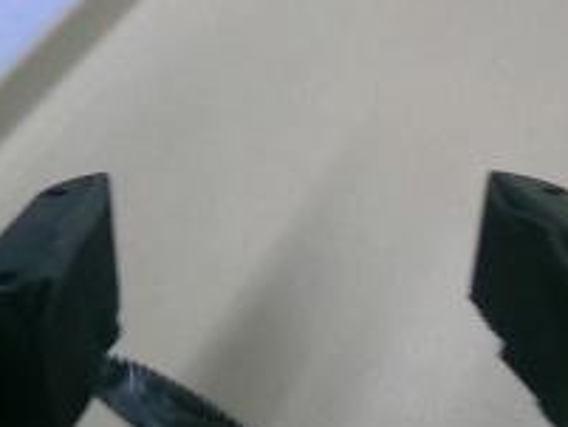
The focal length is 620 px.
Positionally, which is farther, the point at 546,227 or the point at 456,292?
the point at 456,292

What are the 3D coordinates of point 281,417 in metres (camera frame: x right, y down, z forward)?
(-0.001, 0.050, 0.149)

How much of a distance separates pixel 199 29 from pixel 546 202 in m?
0.125

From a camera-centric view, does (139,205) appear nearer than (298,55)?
Yes

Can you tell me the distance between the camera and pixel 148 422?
0.471 feet

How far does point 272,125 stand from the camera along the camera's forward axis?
0.178m

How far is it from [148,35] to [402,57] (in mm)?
78

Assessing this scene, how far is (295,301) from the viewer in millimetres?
160

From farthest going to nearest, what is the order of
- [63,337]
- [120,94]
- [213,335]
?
[120,94]
[213,335]
[63,337]

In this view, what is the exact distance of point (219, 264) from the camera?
0.161m

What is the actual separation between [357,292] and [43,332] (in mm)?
105

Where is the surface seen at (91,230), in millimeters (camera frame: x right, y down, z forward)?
(-28, 2, 88)

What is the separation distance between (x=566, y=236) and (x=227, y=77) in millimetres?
118

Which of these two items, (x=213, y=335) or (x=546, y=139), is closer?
(x=213, y=335)

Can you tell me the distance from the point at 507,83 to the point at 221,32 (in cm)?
9.0

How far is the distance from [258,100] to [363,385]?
0.085 meters

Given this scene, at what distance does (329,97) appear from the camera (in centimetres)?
18.4

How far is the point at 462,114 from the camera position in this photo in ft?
0.621

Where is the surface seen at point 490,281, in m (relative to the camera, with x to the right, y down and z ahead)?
(0.033, 0.011, 0.101)

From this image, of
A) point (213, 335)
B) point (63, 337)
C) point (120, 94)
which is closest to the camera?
point (63, 337)

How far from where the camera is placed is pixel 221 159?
17.2cm

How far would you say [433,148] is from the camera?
0.603ft

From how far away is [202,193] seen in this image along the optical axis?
167 millimetres
